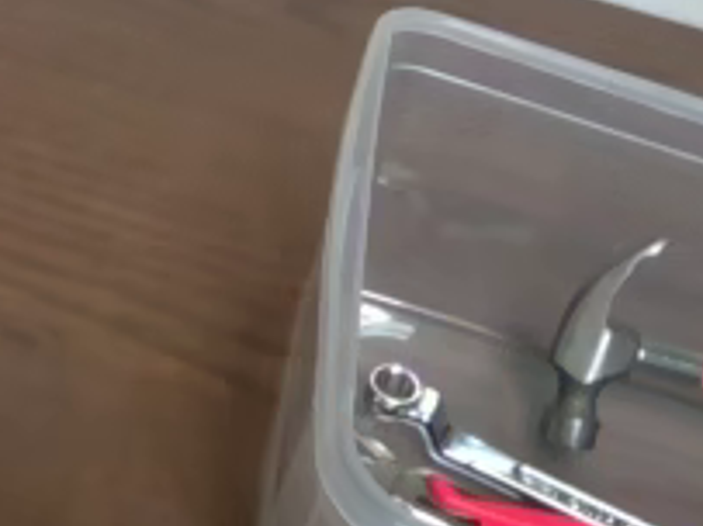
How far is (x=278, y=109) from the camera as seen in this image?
453mm

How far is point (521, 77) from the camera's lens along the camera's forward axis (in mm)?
324

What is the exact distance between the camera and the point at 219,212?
1.281 ft

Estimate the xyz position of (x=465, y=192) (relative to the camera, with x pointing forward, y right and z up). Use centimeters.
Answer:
(35.3, 3.3, 2.2)

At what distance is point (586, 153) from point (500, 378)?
0.08m

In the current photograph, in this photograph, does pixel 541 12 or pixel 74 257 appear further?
pixel 541 12

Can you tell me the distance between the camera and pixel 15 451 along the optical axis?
288 mm

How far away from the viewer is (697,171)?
1.122ft

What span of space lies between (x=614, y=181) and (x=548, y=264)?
0.04 meters

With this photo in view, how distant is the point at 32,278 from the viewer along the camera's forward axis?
0.34 metres

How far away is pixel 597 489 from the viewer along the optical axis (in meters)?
0.36

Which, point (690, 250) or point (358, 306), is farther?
point (690, 250)

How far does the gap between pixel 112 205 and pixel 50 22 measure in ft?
0.37

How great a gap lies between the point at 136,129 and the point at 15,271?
0.10 metres

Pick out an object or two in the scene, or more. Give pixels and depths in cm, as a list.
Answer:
- container (327, 517): 19.1 cm
- hammer (690, 375): 37.1 cm

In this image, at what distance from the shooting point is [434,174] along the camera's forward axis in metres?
0.35

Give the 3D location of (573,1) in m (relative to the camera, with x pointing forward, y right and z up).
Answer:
(0.628, 0.117, 0.142)

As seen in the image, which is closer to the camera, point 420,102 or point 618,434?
point 420,102
